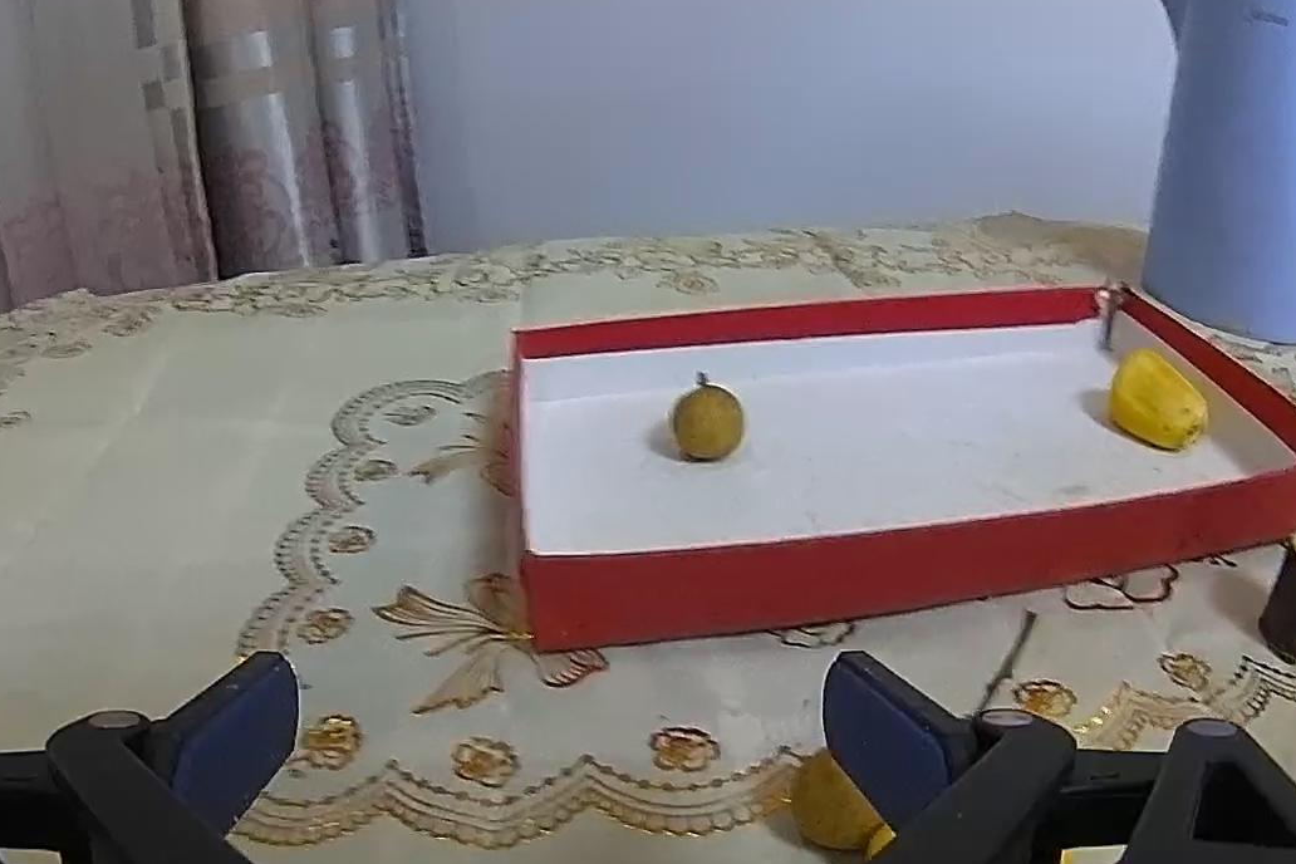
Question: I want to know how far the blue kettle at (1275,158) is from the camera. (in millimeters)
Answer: 426 mm

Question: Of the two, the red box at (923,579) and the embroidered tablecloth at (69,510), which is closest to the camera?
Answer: The red box

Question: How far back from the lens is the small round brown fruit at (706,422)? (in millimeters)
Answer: 359 mm

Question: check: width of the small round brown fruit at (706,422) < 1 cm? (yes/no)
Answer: No

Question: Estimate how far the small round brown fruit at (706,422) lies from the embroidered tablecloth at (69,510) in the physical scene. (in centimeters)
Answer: 27.3 cm

